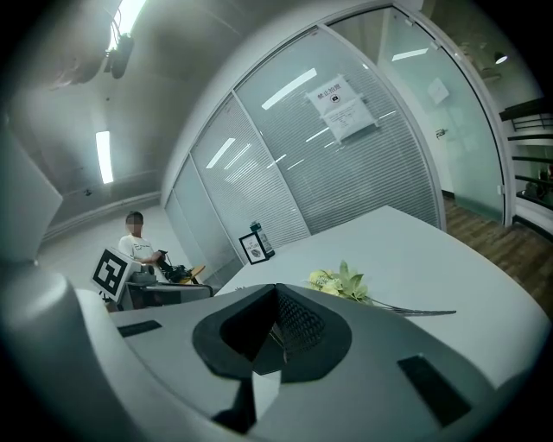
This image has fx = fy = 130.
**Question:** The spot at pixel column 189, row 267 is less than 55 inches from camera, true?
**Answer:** no

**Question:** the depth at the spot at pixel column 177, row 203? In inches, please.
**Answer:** ~91.7 inches

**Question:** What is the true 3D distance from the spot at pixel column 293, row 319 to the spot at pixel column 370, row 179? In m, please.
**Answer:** ~1.040 metres

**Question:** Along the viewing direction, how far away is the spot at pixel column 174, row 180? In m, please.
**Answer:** ~2.108 metres

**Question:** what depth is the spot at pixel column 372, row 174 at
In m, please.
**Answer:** ~0.780 metres

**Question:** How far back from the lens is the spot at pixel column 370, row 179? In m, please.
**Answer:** ~0.797 metres

